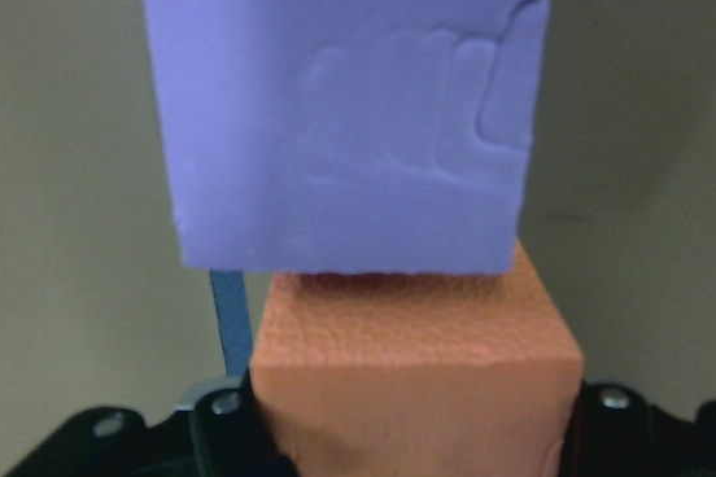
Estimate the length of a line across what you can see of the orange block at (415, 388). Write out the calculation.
True size: about 5.6 cm
Edge pixels: (261, 406), (581, 370)
Size in the image = sqrt((581 - 261)^2 + (406 - 370)^2) = 322 px
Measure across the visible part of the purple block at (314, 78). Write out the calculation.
True size: about 5.9 cm
Edge pixels: (155, 78), (537, 78)
Size in the image = 537 - 155 = 382 px
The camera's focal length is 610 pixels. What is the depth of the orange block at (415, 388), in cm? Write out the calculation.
Depth = focal length * true size / size in the image = 610 * 5.6 / 322 = 10.6 cm
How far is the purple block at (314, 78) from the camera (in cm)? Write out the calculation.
Depth = focal length * true size / size in the image = 610 * 5.9 / 382 = 9.4 cm
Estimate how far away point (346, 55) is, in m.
0.092
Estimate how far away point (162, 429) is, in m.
0.100
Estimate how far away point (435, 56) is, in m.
0.091
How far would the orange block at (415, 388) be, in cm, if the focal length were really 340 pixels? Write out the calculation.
Depth = focal length * true size / size in the image = 340 * 5.6 / 322 = 5.9 cm
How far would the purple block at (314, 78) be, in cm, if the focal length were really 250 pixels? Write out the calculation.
Depth = focal length * true size / size in the image = 250 * 5.9 / 382 = 3.9 cm
